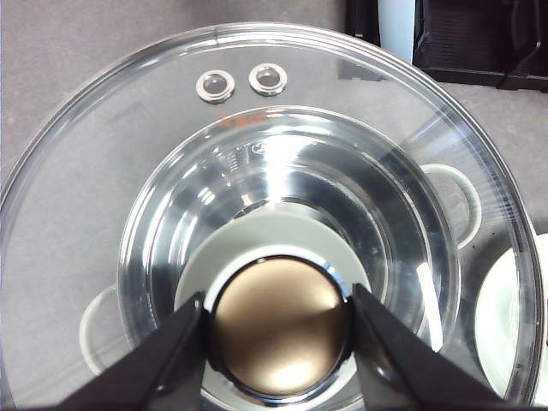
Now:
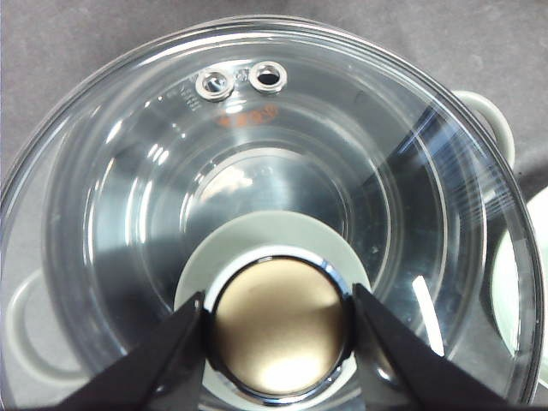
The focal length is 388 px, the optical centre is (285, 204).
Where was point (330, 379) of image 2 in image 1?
moved
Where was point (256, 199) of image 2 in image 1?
hidden
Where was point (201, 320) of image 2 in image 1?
on the gripper
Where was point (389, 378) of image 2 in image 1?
on the gripper
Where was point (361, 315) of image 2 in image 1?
on the gripper
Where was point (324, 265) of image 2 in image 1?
moved
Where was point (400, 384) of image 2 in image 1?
on the gripper
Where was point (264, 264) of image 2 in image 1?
moved
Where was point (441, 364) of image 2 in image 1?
on the gripper
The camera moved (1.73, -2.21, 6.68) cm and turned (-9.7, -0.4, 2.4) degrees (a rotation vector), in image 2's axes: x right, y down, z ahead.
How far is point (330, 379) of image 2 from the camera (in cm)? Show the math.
Match in image 1: it moved, so can't triangulate
Depth by eye ≈ 11.9 cm
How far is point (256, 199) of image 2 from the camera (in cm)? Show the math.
Match in image 1: hidden, so can't triangulate
Depth by eye ≈ 31.1 cm
